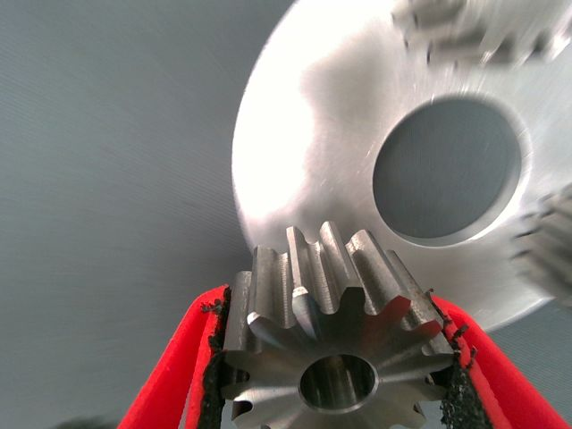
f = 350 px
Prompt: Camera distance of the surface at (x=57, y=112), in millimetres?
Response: around 102 millimetres

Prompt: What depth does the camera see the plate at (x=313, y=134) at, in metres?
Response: around 0.103 metres

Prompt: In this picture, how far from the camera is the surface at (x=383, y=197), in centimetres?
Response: around 11.8 centimetres

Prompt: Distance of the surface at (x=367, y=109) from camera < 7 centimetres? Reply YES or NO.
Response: NO

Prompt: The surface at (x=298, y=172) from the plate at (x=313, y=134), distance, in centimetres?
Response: around 1.2 centimetres

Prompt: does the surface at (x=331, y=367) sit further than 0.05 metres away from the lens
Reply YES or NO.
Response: YES

